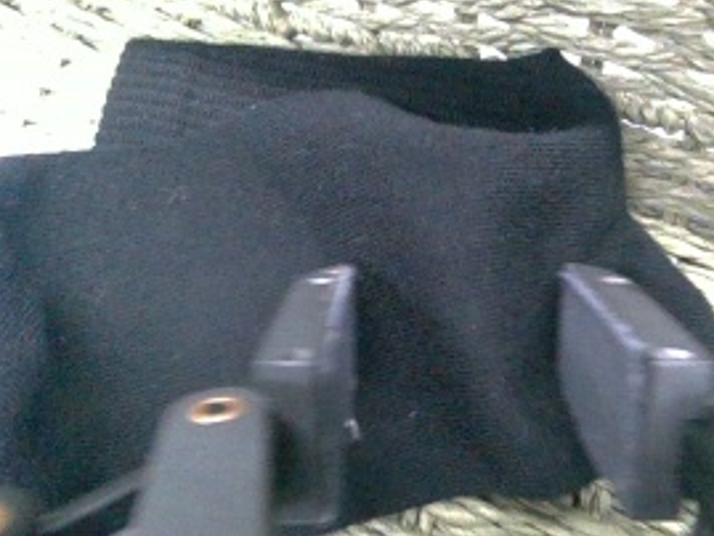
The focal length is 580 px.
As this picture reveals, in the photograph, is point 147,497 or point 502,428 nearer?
point 147,497

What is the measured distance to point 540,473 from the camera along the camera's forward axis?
0.294 ft

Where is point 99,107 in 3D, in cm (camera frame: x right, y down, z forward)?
(-6.0, -3.8, 14.3)

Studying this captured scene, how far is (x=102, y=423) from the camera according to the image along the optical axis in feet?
0.329

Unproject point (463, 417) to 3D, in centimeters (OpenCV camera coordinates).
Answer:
(1.7, 2.4, 8.9)

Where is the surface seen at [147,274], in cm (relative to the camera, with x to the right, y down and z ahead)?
(-3.6, 0.1, 10.5)

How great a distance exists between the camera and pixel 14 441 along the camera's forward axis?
0.097 metres

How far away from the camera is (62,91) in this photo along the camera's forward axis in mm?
147

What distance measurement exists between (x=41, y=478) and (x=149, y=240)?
0.043 meters

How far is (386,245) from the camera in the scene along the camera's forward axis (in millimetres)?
96

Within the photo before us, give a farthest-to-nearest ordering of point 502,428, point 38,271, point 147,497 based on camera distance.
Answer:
point 38,271 > point 502,428 > point 147,497

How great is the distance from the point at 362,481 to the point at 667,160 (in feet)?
0.293

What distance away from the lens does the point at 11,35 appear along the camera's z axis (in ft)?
0.507

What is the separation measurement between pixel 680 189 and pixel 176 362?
4.06 inches

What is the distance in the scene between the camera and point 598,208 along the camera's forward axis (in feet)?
0.311

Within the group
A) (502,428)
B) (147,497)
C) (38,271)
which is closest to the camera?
(147,497)

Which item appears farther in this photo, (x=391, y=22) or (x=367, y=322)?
(x=391, y=22)

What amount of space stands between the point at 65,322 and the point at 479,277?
0.072 m

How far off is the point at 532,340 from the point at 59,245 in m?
0.085

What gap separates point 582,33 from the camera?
10.5cm

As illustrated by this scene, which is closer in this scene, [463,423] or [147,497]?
[147,497]

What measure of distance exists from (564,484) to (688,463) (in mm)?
30

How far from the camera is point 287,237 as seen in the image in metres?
0.102
